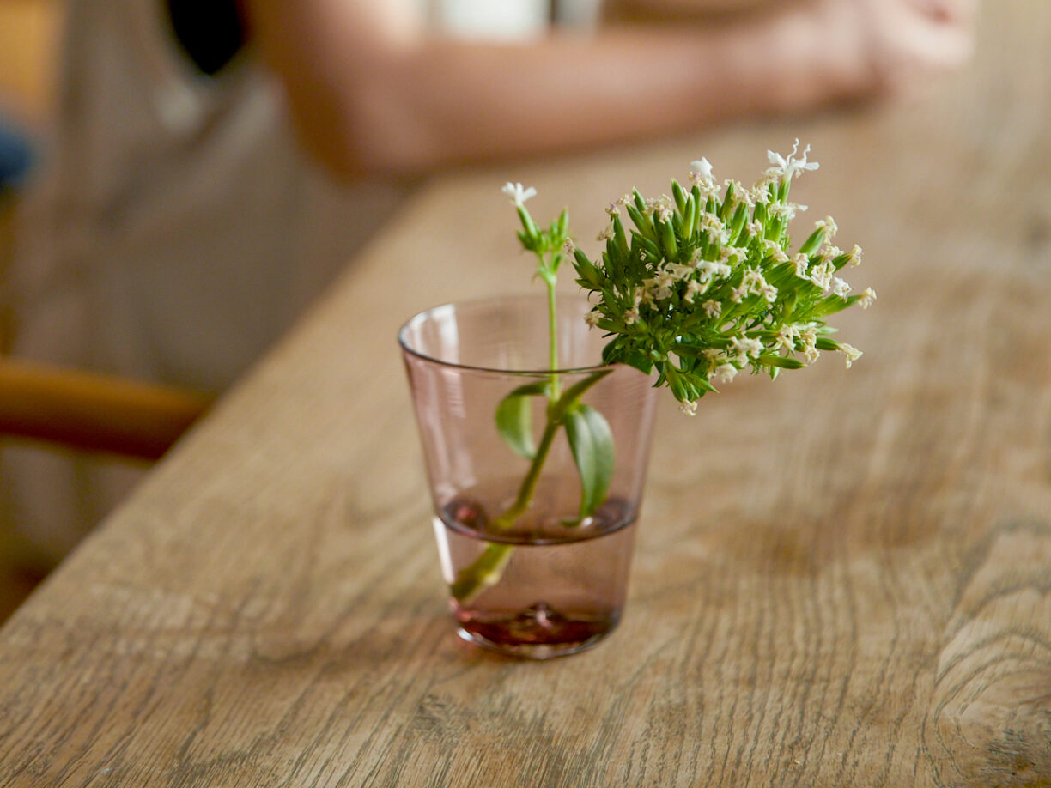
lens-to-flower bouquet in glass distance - 72.2 cm.
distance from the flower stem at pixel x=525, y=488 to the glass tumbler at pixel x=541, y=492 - 0.5 cm.
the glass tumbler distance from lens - 73.8 cm.
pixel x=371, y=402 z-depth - 90.1 cm.
